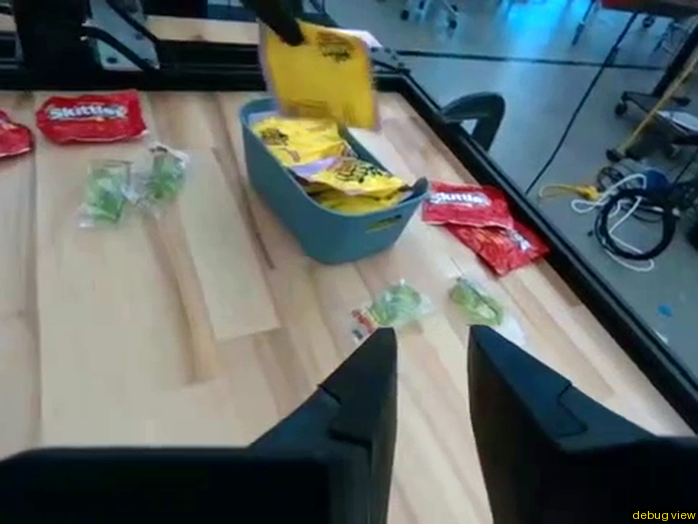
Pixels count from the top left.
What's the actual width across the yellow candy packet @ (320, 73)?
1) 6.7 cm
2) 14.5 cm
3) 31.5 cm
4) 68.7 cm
1
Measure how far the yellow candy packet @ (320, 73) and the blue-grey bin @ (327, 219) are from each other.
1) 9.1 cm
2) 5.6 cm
1
